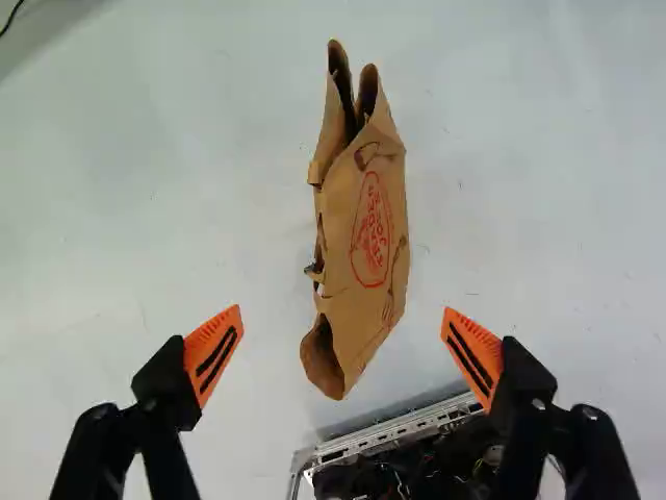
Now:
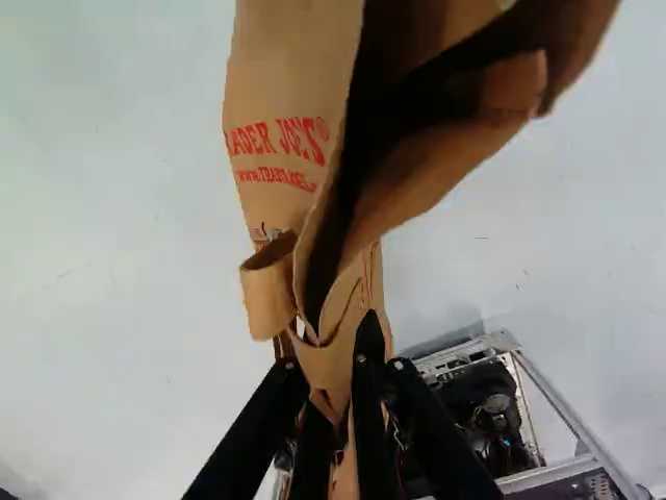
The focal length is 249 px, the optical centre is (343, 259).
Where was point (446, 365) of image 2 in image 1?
[448, 415]
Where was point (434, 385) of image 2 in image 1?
[436, 437]
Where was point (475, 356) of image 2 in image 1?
[473, 407]
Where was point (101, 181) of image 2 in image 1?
[151, 237]
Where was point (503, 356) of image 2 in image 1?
hidden
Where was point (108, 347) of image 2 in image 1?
[123, 387]
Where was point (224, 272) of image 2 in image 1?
[243, 318]
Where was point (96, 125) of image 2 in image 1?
[156, 194]
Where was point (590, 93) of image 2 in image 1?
[551, 181]
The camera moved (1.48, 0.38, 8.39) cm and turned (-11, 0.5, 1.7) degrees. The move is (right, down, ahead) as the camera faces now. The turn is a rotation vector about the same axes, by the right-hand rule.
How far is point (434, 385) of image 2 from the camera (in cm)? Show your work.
Match in image 1: (436, 437)
Lens distortion: small
Without the rotation = (436, 437) rotated by (11, -0.5, -1.7) degrees = (428, 370)
Shift in y = 370 - 385 = -15 px
Pixels from centre = 370 - 259 = 111 px
Depth = (focal length * move down - pixels from centre * move ahead) / shift = (249 * 0.38 - 111 * 8.39) / (-15) = (94.62 - 931.29) / (-15) = -836.67 / (-15) = 55.8 cm
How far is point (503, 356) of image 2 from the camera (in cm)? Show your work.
Match in image 1: hidden, so can't triangulate
Depth ≈ 52.8 cm
